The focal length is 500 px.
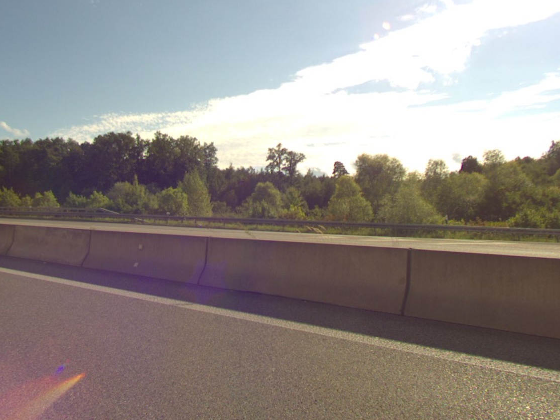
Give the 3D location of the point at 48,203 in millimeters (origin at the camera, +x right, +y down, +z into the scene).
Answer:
(-25904, -641, 53574)

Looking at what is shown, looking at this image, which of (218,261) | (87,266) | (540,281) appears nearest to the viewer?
(540,281)

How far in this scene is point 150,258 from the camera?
934cm

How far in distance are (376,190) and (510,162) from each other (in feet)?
62.5

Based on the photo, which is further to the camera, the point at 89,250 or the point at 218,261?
the point at 89,250

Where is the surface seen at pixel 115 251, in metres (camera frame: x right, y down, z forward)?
(-3.36, 0.82, 9.96)

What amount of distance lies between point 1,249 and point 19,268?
10.4ft

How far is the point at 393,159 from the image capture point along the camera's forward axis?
158 feet

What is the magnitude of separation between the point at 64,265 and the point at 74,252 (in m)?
0.35

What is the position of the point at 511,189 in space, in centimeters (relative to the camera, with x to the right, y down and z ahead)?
(2148, -193, 4985)

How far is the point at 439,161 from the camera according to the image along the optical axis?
236 ft

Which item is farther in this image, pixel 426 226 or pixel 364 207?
pixel 364 207

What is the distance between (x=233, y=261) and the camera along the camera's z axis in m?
8.18

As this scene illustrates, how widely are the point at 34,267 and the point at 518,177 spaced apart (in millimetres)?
56084

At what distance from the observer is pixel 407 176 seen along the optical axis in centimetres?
4755

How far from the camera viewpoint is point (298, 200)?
5512 cm

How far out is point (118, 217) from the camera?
40.9 metres

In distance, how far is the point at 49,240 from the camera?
11425 mm

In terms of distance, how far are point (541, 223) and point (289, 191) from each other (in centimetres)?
2635

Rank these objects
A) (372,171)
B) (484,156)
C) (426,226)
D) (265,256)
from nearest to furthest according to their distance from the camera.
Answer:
(265,256)
(426,226)
(372,171)
(484,156)

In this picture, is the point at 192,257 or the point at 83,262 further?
the point at 83,262

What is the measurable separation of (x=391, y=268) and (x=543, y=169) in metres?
68.9

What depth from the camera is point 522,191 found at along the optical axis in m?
45.9
